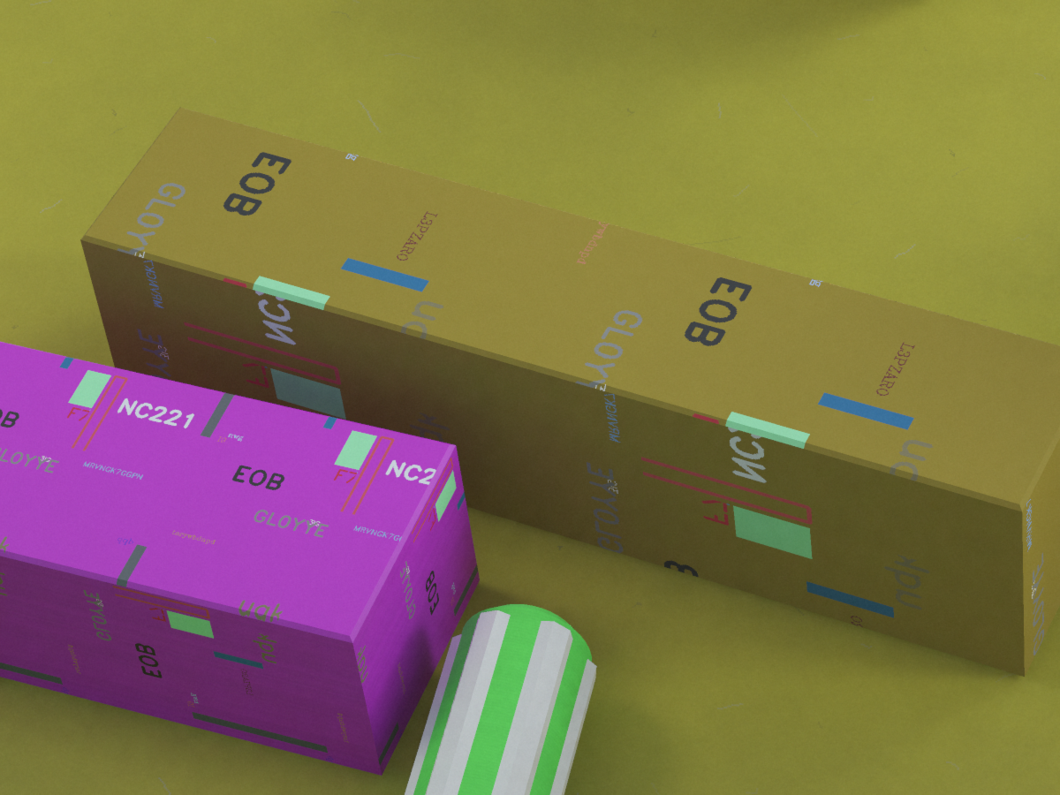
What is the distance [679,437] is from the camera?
2.256ft

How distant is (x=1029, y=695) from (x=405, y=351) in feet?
0.42

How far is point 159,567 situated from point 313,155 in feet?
0.32

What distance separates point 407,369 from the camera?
710mm

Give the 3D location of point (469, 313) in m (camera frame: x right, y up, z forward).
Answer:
(-0.011, 0.015, 0.703)

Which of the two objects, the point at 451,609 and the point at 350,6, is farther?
the point at 350,6

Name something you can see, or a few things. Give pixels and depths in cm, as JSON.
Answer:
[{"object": "box", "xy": [609, 380], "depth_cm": 68.8}]

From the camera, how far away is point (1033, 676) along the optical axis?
0.69 m

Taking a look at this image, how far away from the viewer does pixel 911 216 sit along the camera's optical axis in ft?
2.54

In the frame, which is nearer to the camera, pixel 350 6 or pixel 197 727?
pixel 197 727

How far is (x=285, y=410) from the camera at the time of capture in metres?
0.70

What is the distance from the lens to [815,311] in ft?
2.28

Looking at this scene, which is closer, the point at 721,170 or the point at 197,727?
the point at 197,727

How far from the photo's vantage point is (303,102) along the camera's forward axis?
0.82 m

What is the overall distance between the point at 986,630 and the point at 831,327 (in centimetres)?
6.1

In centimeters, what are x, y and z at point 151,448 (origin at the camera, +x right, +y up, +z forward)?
(-6.9, -0.9, 69.9)

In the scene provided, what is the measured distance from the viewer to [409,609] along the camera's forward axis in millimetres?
688

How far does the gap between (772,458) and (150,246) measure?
0.13 meters
